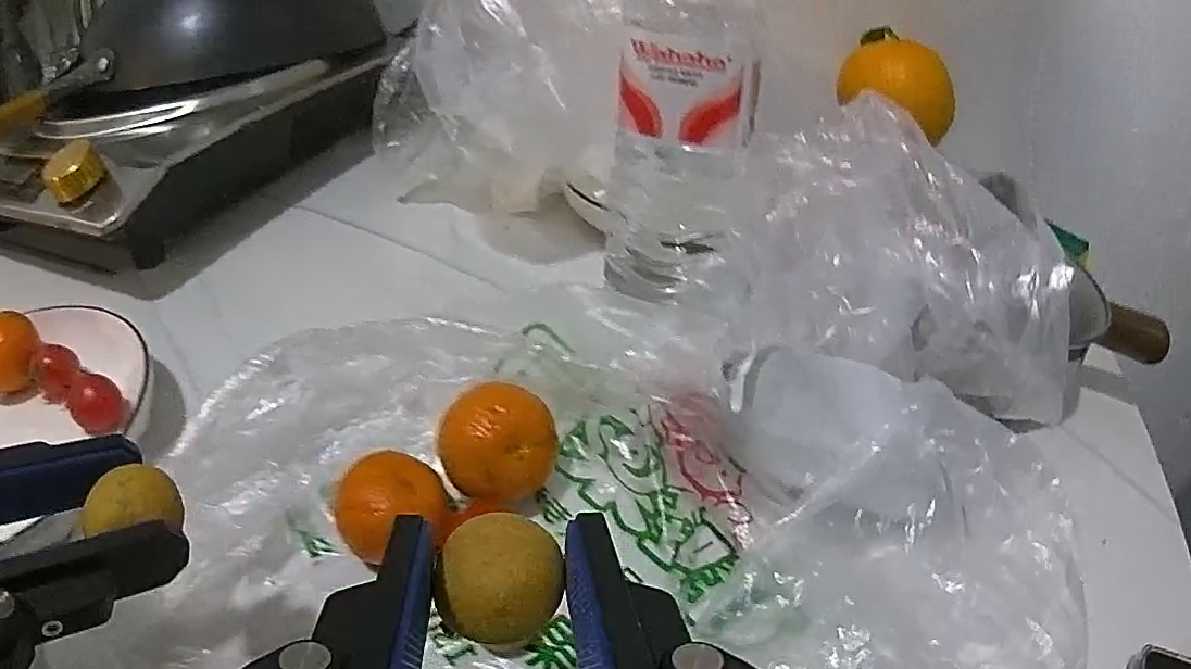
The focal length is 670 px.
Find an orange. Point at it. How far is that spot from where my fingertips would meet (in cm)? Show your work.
Where the fingertips would meet: pixel (502, 541), depth ≈ 12.9 cm
Orange: pixel (497, 432), depth ≈ 23.2 cm
Forward = object depth - fingertip depth = 23.2 - 12.9 = 10.3 cm
Right of the fingertips ≈ -0.1 cm
Down from the fingertips ≈ -1.0 cm
Straight-line distance = sqrt(forward^2 + right^2 + down^2) = sqrt(10.3^2 + (-0.1)^2 + (-1.0)^2) = 10.3 cm
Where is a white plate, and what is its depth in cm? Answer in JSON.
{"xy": [26, 417], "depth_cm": 27.8}
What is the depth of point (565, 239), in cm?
42.3
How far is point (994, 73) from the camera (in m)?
0.42
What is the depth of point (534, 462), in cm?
23.5
